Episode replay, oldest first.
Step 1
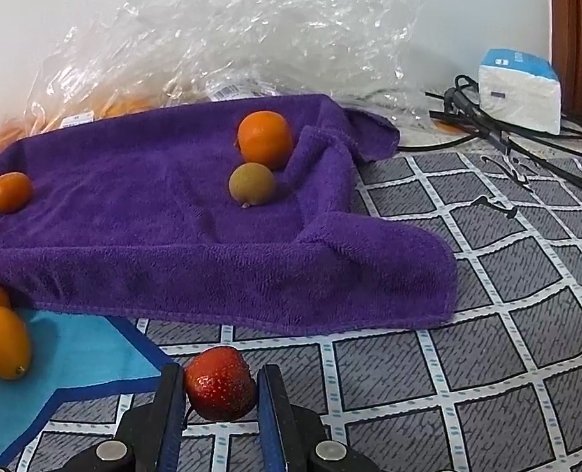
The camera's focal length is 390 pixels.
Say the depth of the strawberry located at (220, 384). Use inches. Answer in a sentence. In this image, the depth of the strawberry located at (220, 384) is roughly 4.0 inches.
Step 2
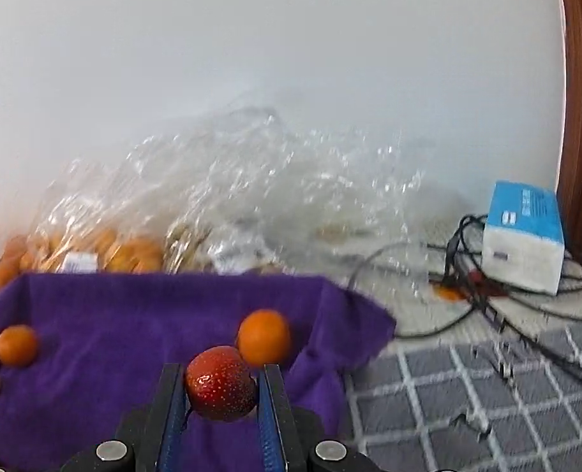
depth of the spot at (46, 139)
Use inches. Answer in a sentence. In camera coordinates, the spot at (46, 139) has a depth of 16.6 inches.
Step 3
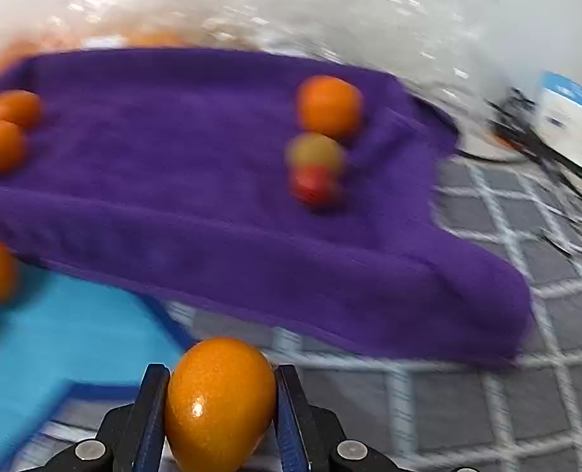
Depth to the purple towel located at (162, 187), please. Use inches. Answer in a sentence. The distance from the camera to the purple towel located at (162, 187) comes out to 7.7 inches.
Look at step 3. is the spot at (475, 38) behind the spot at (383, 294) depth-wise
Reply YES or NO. YES.
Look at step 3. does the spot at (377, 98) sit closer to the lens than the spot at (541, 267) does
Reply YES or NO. NO.
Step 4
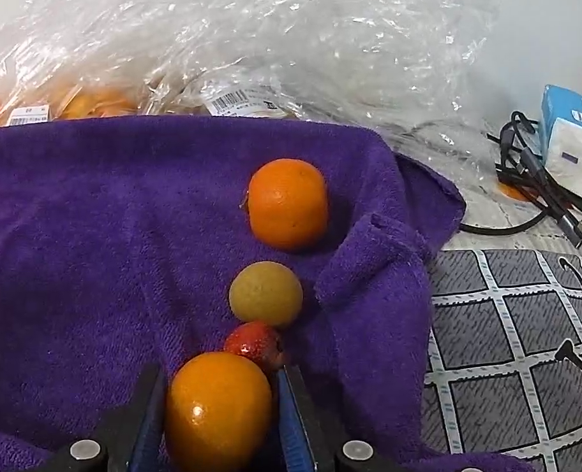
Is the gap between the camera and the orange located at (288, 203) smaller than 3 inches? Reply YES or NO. NO.
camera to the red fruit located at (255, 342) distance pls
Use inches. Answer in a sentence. The photo places the red fruit located at (255, 342) at a depth of 4.9 inches.
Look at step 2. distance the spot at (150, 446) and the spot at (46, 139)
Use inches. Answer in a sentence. The vector from the spot at (150, 446) to the spot at (46, 139) has a length of 18.9 inches.
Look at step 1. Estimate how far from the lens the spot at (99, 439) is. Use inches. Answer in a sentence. The depth of the spot at (99, 439) is 5.0 inches.
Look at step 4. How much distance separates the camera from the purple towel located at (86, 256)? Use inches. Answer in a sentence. The purple towel located at (86, 256) has a depth from the camera of 7.0 inches.
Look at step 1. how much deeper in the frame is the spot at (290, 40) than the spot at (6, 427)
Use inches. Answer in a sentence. The difference in camera distance, the spot at (290, 40) minus the spot at (6, 427), is 9.5 inches.
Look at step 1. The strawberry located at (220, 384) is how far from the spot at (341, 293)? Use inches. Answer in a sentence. Between the spot at (341, 293) and the strawberry located at (220, 384), the distance is 2.8 inches.
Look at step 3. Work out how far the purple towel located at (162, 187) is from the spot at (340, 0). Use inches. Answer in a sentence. The purple towel located at (162, 187) and the spot at (340, 0) are 10.1 inches apart.
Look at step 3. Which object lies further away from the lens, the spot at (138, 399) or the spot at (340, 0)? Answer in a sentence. Of the pair the spot at (138, 399) and the spot at (340, 0), the one farther out is the spot at (340, 0).
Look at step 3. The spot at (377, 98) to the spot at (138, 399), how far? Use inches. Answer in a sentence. A straight line from the spot at (377, 98) to the spot at (138, 399) would be 9.7 inches long.
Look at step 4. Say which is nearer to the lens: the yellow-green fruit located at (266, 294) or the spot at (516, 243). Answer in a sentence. Of the yellow-green fruit located at (266, 294) and the spot at (516, 243), nearest the camera position is the yellow-green fruit located at (266, 294).
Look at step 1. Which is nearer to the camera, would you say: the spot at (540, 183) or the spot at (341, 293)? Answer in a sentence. When the spot at (540, 183) and the spot at (341, 293) are compared by distance to the camera, the closer is the spot at (341, 293).
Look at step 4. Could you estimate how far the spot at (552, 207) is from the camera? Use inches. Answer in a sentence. From the lens, the spot at (552, 207) is about 9.3 inches away.
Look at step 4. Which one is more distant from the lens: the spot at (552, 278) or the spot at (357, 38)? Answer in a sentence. Between the spot at (357, 38) and the spot at (552, 278), the one that lies farther from the camera is the spot at (357, 38).
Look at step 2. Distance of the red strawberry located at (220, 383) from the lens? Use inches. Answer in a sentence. The distance from the camera to the red strawberry located at (220, 383) is 4.0 inches.
